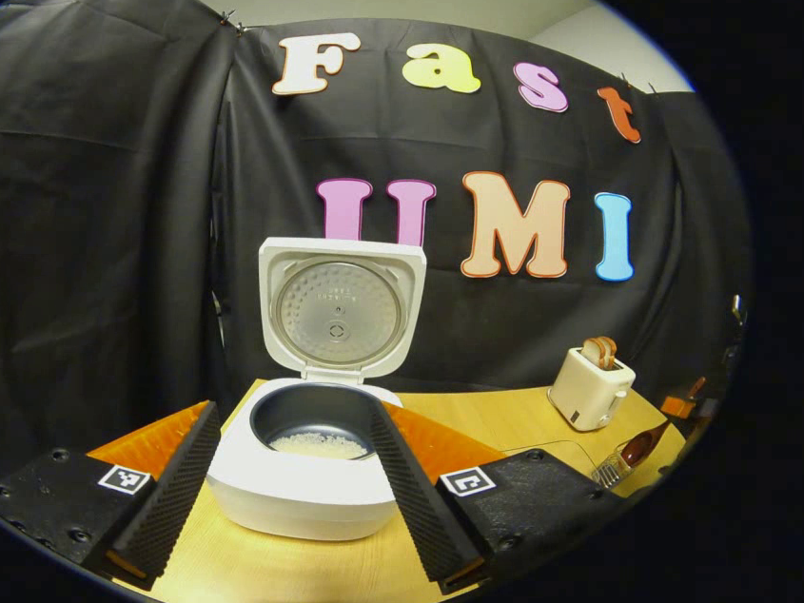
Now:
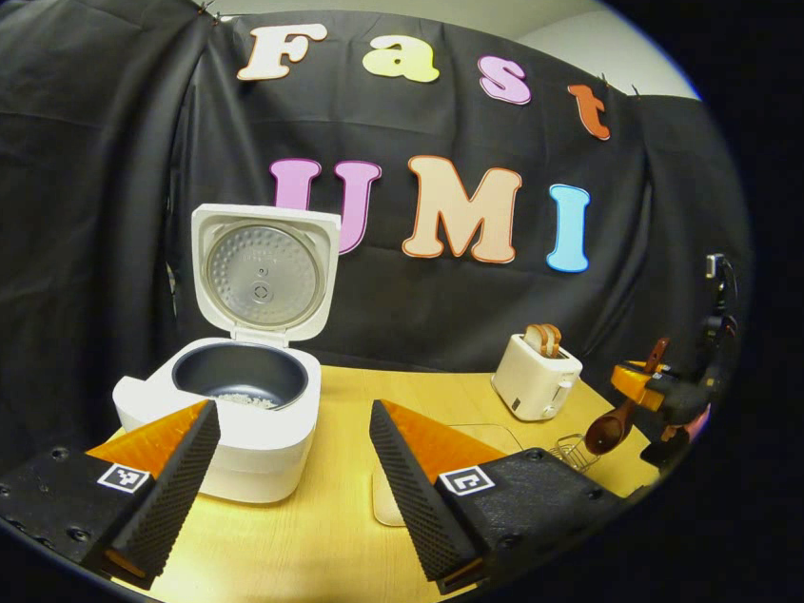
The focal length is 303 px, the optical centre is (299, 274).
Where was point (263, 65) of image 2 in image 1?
[298, 78]
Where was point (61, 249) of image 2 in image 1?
[102, 286]
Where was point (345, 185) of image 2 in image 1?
[399, 206]
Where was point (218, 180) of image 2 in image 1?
[264, 204]
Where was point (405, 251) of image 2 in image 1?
[464, 272]
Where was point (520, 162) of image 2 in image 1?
[566, 172]
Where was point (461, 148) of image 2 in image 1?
[511, 162]
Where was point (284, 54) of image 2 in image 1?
[320, 66]
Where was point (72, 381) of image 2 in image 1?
[122, 423]
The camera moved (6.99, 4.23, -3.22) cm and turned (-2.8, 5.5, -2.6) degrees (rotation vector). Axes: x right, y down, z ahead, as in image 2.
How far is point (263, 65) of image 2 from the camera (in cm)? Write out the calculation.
In image 1: (298, 78)
Lens distortion: too large to triangulate
Estimated depth ≈ 71.7 cm
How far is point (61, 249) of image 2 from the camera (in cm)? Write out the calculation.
In image 1: (102, 286)
Lens distortion: too large to triangulate
Estimated depth ≈ 46.4 cm
